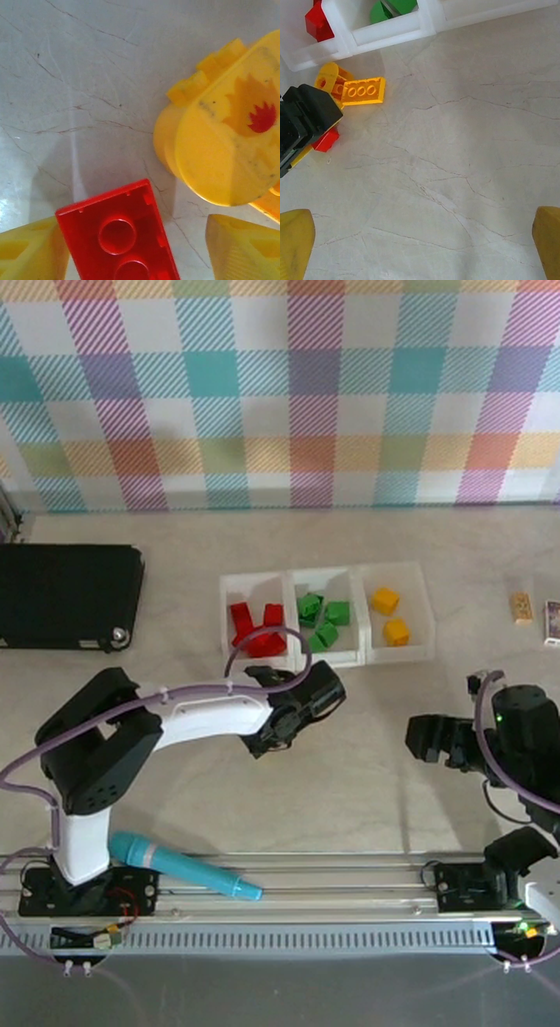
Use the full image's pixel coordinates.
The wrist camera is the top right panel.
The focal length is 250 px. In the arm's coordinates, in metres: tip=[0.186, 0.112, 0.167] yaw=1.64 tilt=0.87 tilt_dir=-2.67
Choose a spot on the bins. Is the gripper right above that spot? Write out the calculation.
Bins: at (428, 20)
Going straight down, the gripper lands at: (496, 213)
Gap right in the image ≈ -0.043 m
Gap up in the image ≈ 0.199 m
Image right, in the arm's axes = (cos(yaw), sin(yaw)) = (cos(1.64), sin(1.64)) = (-0.069, 0.998)
Image up, in the arm's axes = (-sin(yaw), cos(yaw)) = (-0.998, -0.069)
Move = gap right × image right + gap up × image up = -0.043 × (-0.069, 0.998) + 0.199 × (-0.998, -0.069) = (-0.196, -0.057) m
Goal = tip + move = (0.186, 0.112) + (-0.196, -0.057) = (-0.010, 0.055) m
Length of the move = √((-0.196)² + (-0.057)²) = 0.204 m
Lined up (within 0.02 m)? 0.204 ≥ 0.02, so no
